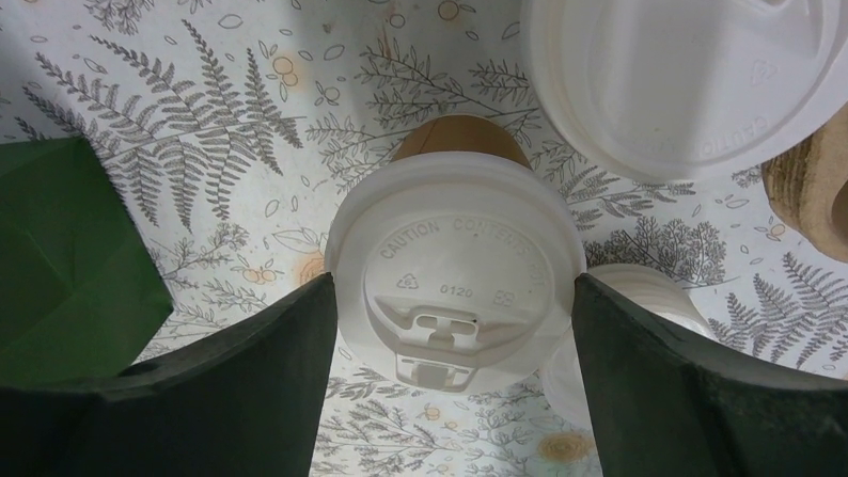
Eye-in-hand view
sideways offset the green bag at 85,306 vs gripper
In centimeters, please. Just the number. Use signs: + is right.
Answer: -17.2
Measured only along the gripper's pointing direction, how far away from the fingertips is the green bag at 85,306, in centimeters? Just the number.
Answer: 2.6
